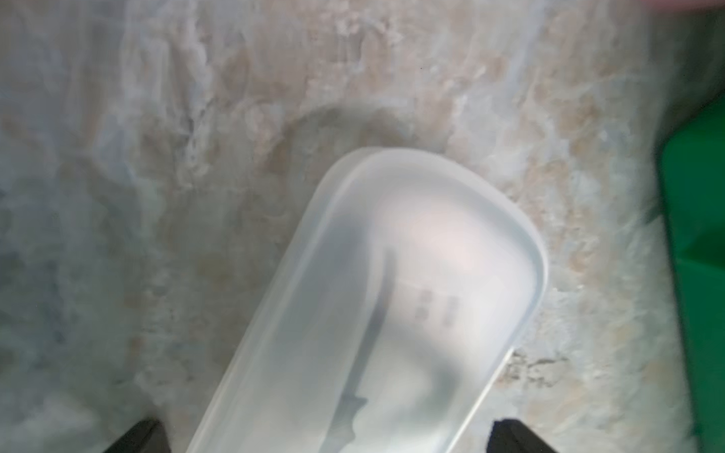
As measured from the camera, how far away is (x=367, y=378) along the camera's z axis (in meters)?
0.107

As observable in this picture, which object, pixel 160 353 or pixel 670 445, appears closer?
pixel 160 353

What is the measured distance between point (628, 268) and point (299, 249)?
128 millimetres

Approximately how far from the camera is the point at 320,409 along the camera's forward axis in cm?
10.3

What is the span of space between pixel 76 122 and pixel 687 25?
167 mm

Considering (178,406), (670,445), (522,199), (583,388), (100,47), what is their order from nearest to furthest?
1. (100,47)
2. (178,406)
3. (522,199)
4. (583,388)
5. (670,445)

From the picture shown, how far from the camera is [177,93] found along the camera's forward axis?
70 mm

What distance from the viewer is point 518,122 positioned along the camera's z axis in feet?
0.336

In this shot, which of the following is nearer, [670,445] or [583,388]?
[583,388]

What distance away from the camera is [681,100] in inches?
4.83

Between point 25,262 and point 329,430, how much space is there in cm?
9.2

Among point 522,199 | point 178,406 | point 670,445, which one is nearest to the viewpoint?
point 178,406

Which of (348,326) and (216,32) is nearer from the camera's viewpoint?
(216,32)

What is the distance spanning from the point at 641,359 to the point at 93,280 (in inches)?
8.23

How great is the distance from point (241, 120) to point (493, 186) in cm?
7.3

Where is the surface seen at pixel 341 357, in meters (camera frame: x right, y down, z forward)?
(-0.007, 0.037, 0.101)

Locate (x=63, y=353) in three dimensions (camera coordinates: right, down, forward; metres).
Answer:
(-0.072, 0.029, 0.073)

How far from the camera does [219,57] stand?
0.071 meters

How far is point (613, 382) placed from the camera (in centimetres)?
15.9

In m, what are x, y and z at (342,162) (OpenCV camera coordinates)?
(-0.006, -0.015, 0.086)

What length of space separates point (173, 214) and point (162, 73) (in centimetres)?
2.8

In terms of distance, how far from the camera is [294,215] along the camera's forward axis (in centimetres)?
8.5

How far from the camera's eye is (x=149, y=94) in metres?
0.068
